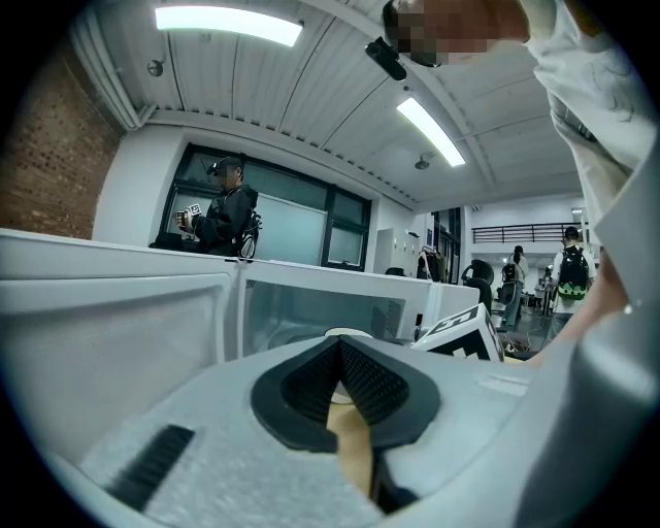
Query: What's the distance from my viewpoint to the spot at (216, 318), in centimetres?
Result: Approximately 18.7 cm.
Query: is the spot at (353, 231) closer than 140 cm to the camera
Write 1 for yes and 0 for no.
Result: 0
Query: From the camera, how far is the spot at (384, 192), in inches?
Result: The spot at (384, 192) sits about 113.2 in away.
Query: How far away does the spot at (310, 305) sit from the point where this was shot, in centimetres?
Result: It's 51.3 cm away.
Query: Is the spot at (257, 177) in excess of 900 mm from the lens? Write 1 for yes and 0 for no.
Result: 1
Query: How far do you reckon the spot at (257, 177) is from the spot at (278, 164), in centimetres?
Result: Just about 42.6 cm.
